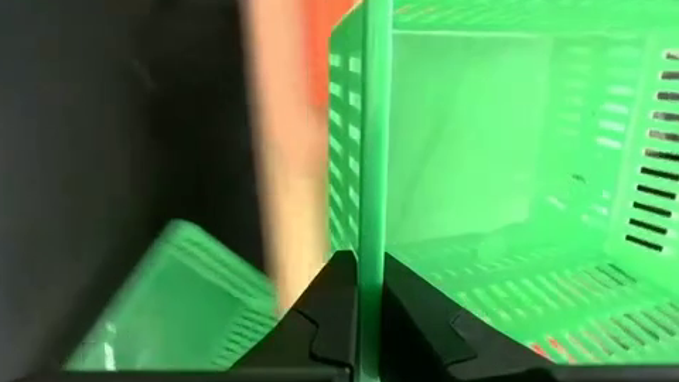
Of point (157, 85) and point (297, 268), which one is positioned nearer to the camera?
point (297, 268)

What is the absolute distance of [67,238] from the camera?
0.32 m

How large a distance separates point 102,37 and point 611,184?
0.35 meters

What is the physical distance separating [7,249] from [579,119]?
1.145 ft

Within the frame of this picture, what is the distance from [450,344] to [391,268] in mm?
31

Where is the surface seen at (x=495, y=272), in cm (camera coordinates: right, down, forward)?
(7.5, 3.9, 22.3)

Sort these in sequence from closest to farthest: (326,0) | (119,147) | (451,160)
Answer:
(451,160) → (326,0) → (119,147)

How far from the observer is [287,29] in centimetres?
27.0

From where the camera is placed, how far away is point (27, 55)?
309mm

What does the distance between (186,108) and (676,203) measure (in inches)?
12.89

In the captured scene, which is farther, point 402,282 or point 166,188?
point 166,188

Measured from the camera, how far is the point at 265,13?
0.862ft

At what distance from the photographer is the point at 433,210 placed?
0.23 meters

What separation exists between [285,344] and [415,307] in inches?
0.95

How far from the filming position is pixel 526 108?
9.09 inches

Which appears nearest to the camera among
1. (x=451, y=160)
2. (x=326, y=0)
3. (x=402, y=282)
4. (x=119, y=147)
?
(x=402, y=282)

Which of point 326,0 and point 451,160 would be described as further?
point 326,0

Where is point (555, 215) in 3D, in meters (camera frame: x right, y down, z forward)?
(0.112, 0.013, 0.244)

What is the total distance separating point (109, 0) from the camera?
1.124ft

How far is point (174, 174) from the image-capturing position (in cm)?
36.3

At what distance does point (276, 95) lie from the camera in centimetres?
26.3

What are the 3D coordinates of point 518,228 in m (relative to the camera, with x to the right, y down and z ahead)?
(0.092, 0.019, 0.242)

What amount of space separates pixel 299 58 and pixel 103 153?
6.56 inches
